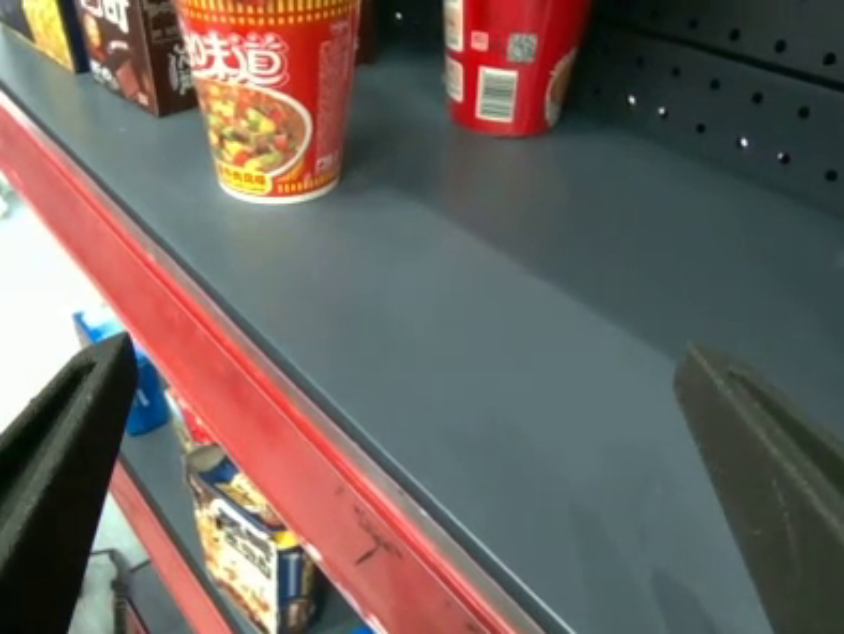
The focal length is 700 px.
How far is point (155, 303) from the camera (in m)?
0.36
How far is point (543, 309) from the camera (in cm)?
32.3
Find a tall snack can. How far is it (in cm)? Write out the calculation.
Position in the image: (270, 41)
Endpoints: (200, 99), (348, 99)
Size in pixels = 348 - 200 = 148 px
Real size ≈ 7.7 cm
Distance from the camera = focal length × real size / size in pixels = 700 × 7.7 / 148 = 36.4 cm
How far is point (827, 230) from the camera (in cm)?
37.1
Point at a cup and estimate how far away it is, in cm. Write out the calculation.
Position in the image: (515, 35)
Endpoints: (446, 66), (570, 66)
Size in pixels = 570 - 446 = 124 px
Real size ≈ 8.0 cm
Distance from the camera = focal length × real size / size in pixels = 700 × 8.0 / 124 = 45.2 cm
